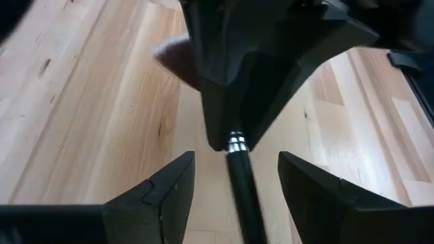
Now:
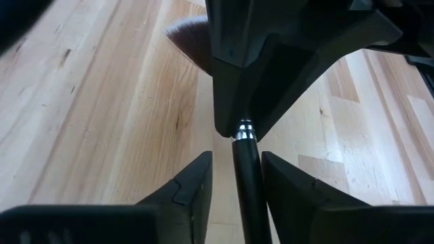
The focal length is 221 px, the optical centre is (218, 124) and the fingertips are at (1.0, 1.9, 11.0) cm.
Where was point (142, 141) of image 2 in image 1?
[123, 149]
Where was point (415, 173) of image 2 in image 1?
[400, 174]
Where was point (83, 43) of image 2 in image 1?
[64, 52]
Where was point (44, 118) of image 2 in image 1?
[22, 127]
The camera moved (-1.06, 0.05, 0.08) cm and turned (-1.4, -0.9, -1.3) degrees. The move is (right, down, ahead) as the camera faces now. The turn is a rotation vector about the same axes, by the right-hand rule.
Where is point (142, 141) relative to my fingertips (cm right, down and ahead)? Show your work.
In image 1: (123, 149)
Lens distortion: small
Corrected for the turn = (123, 149) rotated by (1.4, 0.9, 1.3) degrees = (127, 141)
Shift in x = 127 - 142 = -15 px
Pixels from centre = 127 - 218 = -91 px
Depth = (focal length * move right - pixels from centre * move ahead) / shift = (221 * (-1.06) - (-91) * 0.08) / (-15) = (-234.26 - (-7.28)) / (-15) = -226.98 / (-15) = 15.1 cm
Right of the camera = (x - centre x) * depth / focal length = (142 - 218) * 15.1 / 221 = -5.2 cm
Down from the camera = (y - centre y) * depth / focal length = (141 - 124) * 15.1 / 221 = 1.2 cm
From the fingertips = (right, down, depth) - fingertips = (-5.2, 1.2, 15.1) - (1.0, 1.9, 11.0) = (-6.2, -0.7, 4.1) cm
Would closing now pinch that exact spot? no
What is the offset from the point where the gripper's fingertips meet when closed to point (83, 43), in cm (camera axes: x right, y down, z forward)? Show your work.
In image 1: (64, 52)
Lens distortion: small
Corrected for the turn = (64, 52) rotated by (1.4, 0.9, 1.3) degrees = (70, 43)
Shift in x = 70 - 83 = -13 px
Pixels from centre = 70 - 218 = -148 px
Depth = (focal length * move right - pixels from centre * move ahead) / shift = (221 * (-1.06) - (-148) * 0.08) / (-13) = (-234.26 - (-11.84)) / (-13) = -222.42 / (-13) = 17.1 cm
Right of the camera ~ -10.6 cm
Down from the camera ~ -6.4 cm
From the fingertips = (right, down, depth) - fingertips = (-10.6, -6.4, 17.1) - (1.0, 1.9, 11.0) = (-11.6, -8.3, 6.1) cm
Would closing now pinch that exact spot? no
